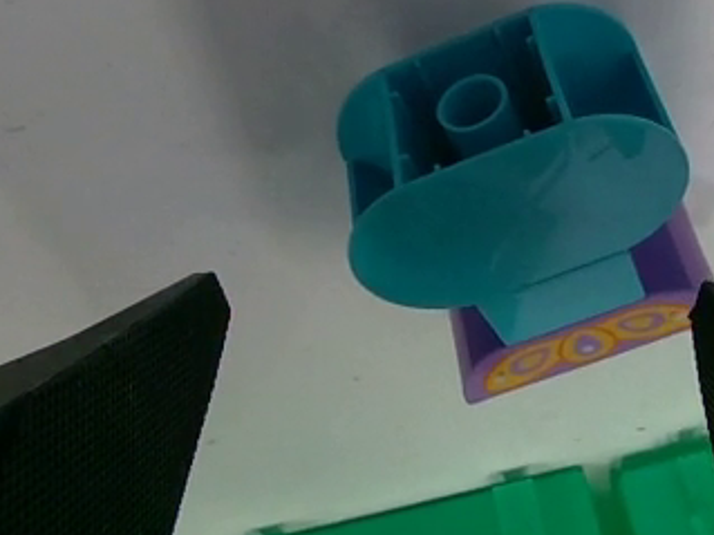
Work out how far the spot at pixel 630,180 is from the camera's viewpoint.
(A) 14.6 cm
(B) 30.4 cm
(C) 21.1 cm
(A)
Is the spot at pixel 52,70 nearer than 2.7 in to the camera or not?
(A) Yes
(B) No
(B)
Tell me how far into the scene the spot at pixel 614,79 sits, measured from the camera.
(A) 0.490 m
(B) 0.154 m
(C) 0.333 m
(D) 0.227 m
(B)
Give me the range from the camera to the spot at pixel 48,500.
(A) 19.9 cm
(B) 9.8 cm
(B)
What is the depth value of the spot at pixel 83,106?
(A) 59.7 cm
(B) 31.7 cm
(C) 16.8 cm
(C)
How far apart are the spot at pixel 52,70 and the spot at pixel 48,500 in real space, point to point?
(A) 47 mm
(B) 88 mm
(B)
